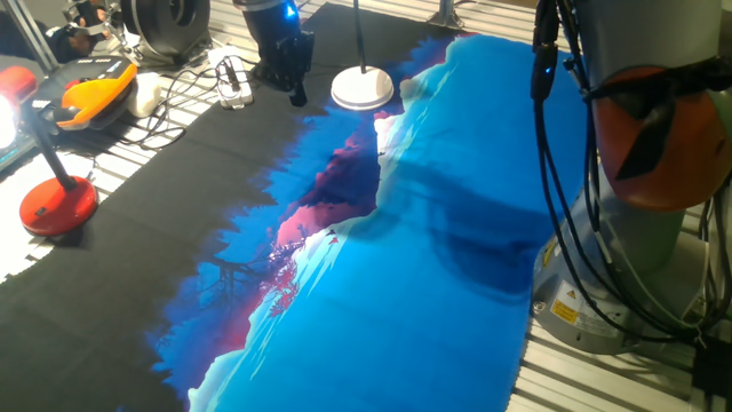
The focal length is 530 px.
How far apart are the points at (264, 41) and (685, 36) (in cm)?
50.7
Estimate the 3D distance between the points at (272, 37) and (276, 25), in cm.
1.7
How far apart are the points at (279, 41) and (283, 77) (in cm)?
6.5
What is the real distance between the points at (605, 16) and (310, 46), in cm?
45.5
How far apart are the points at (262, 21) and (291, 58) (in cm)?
8.4
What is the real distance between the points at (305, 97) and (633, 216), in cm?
50.9
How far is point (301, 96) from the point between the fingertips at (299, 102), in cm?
1.1
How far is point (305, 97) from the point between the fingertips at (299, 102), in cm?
1.5
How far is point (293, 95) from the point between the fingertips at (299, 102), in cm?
2.9
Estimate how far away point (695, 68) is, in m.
0.452
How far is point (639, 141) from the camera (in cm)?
48.7
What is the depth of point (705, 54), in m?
0.450
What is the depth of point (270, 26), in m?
0.713
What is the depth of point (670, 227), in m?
0.518
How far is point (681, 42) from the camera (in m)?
0.450
